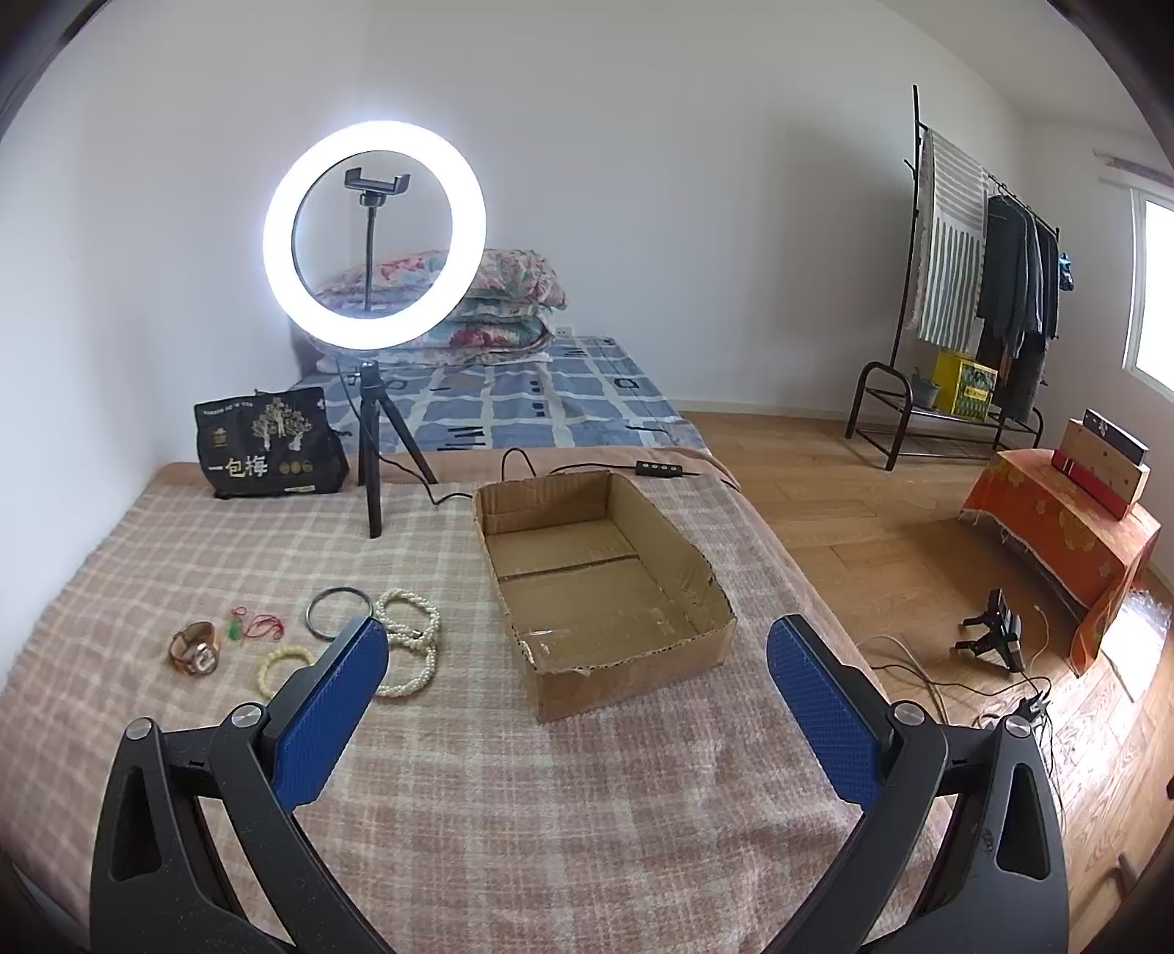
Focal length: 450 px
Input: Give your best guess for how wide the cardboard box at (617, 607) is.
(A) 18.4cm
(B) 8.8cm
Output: (A)
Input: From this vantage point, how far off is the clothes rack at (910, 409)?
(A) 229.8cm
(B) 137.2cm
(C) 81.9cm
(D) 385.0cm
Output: (B)
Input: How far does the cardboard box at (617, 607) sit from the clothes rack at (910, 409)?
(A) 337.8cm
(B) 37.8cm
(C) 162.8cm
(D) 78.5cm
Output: (C)
